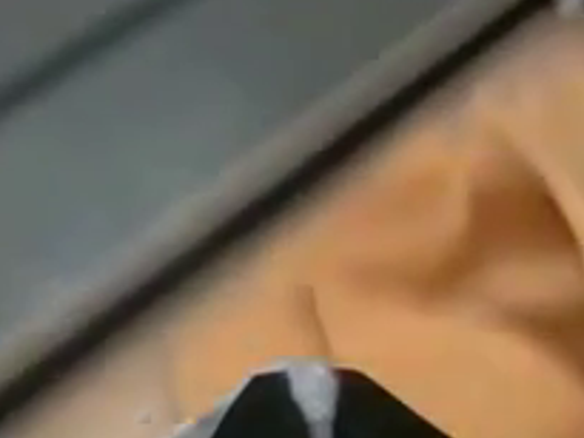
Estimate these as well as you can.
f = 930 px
### Can you tell me whether pixel [519, 120] or pixel [27, 274] is closer to the camera? Reply in plain English.
It looks like pixel [519, 120] is nearer.

### please estimate depth for pixel [135, 83]
Roughly is fine. Reply in plain English.
1.8 m from the camera.

### Estimate the camera's range to pixel [491, 15]. Roughly is fine. Reply in plain English.
Depth: 0.6 m.

### Is pixel [149, 98] more distant from the camera than 1 m? (Y/N)
Y

### From the camera's point of view, is pixel [52, 342] more than 0.25 m away? (Y/N)
Y

### Find the depth of pixel [4, 126]. Roughly is fine. Reply in plain English.
Somewhere near 1.8 m.

